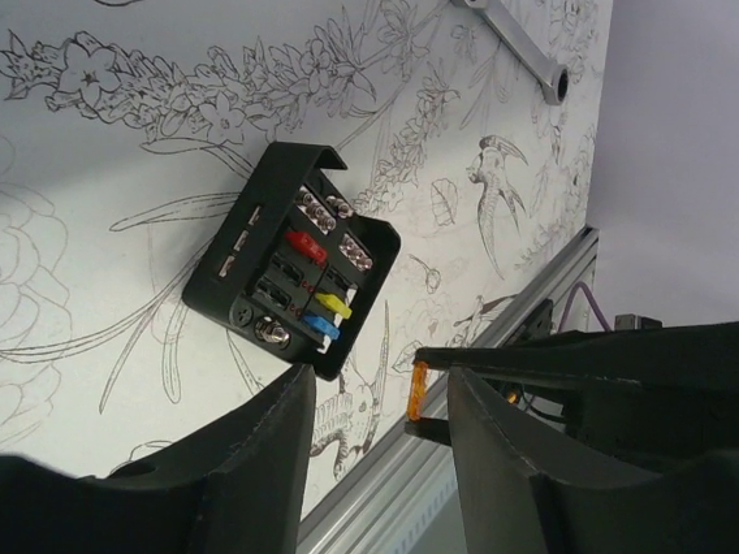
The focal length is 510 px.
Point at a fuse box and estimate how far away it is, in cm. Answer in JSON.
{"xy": [290, 273], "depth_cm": 23.3}
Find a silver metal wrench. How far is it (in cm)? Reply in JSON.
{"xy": [554, 77], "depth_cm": 46.0}
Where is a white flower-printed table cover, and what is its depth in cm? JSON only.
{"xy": [122, 117], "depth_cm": 17.9}
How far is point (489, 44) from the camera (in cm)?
37.1
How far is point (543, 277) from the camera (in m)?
0.619
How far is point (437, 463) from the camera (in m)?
0.483
